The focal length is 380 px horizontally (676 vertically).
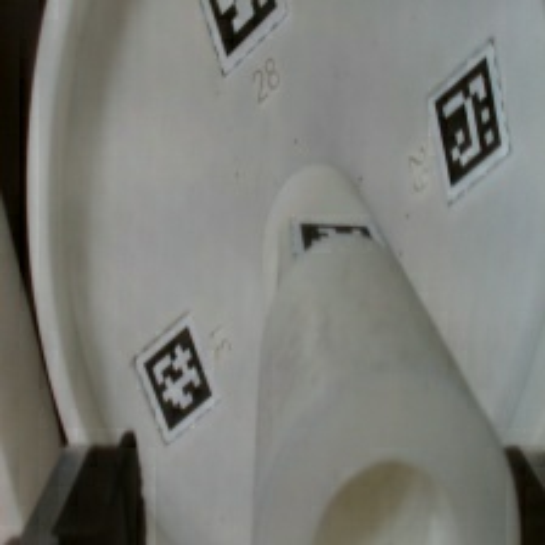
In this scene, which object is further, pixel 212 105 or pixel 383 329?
pixel 212 105

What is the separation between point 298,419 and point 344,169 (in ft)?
0.297

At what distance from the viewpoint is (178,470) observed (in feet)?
0.542

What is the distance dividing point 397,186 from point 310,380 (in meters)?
0.094

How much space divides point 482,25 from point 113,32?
12.9 cm

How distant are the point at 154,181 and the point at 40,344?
2.27 inches

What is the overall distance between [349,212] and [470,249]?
54 millimetres

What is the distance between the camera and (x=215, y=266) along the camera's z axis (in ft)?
0.492

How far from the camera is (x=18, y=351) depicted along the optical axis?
0.141 meters

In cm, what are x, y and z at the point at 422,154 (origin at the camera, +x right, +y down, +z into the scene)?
(5.5, -2.4, 14.5)

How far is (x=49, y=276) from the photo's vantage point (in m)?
0.134

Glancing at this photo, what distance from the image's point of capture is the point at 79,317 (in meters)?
0.148

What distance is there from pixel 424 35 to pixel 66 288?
0.458 ft

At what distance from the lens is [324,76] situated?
13.8 cm

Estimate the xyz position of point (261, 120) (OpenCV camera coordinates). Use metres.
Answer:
(-0.005, -0.030, 0.140)

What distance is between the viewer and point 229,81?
0.451ft

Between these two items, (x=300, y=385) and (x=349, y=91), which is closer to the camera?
(x=300, y=385)

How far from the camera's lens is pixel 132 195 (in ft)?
0.470

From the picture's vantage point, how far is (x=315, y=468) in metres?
0.062

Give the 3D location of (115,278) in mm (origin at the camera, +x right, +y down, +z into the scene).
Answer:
(-62, 2, 149)
